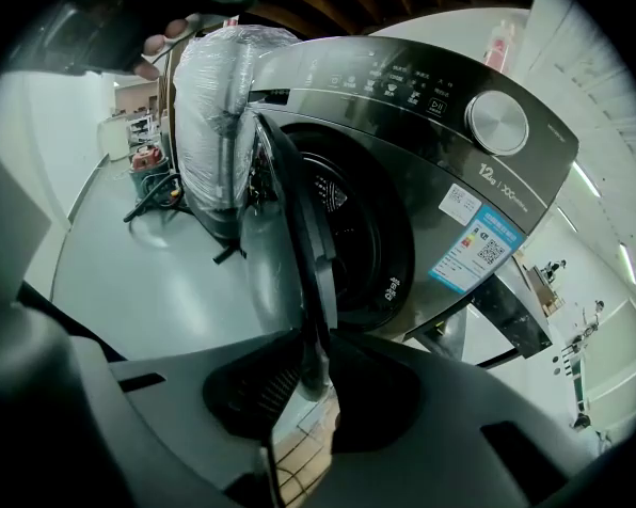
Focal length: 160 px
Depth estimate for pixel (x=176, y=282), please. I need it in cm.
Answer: About 65.9cm
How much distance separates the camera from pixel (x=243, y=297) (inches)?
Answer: About 28.2in
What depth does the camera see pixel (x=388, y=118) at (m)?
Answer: About 0.143m
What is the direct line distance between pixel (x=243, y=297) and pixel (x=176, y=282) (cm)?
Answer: About 37.6cm
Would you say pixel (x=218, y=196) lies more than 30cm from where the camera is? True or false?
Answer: True
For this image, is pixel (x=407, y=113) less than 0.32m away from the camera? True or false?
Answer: True
